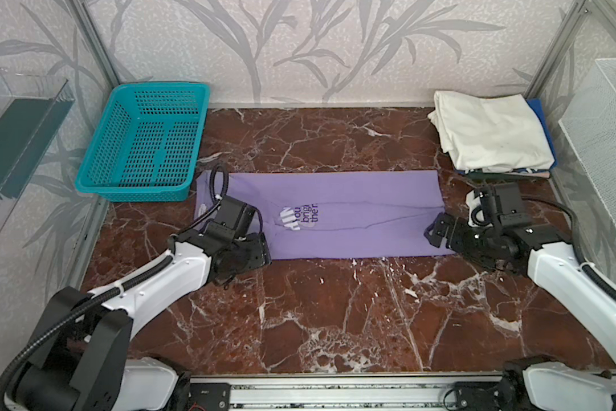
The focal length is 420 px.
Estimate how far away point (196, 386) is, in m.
0.766
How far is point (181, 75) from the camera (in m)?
1.202
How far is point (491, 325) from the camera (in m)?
0.849
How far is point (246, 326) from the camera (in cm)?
84.6
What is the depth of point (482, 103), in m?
1.148
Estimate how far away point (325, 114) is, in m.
1.229
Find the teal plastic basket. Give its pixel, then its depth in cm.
(147, 146), 114.3 cm
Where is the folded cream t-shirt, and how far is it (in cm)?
(501, 133), 106.1 cm
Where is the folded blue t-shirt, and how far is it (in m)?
(537, 104), 1.203 m
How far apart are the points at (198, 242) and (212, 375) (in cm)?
32.4
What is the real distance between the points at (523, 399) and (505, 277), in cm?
29.4
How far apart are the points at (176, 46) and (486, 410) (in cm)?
106.6
